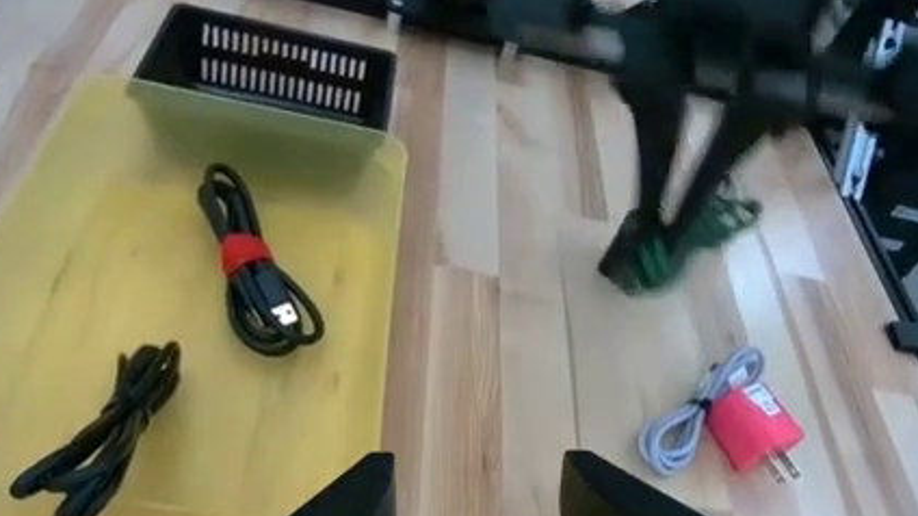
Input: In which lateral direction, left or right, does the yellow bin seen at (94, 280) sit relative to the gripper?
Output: left
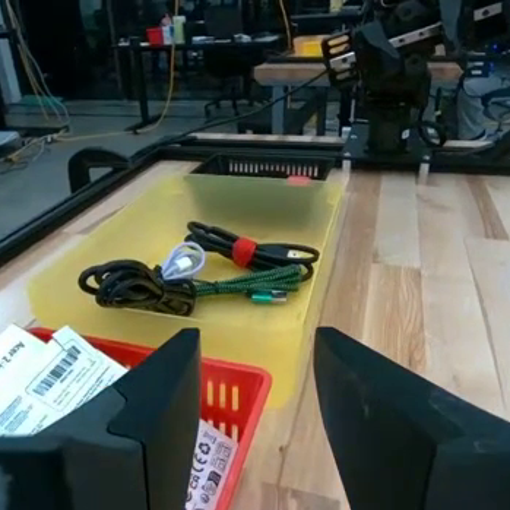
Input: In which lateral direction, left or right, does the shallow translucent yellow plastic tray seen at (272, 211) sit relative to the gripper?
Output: right
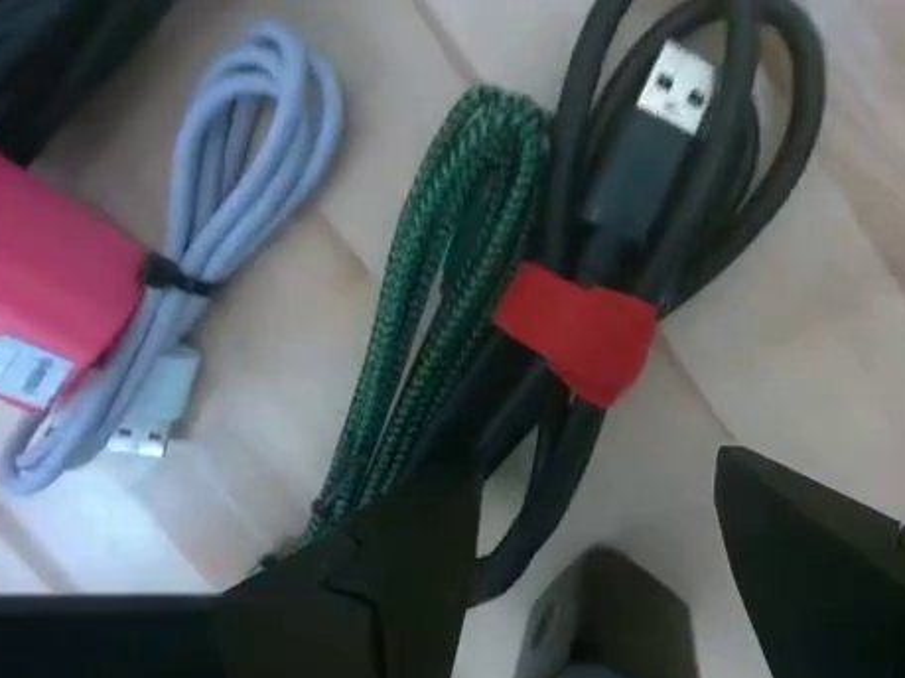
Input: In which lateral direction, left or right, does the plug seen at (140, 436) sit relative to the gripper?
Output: left
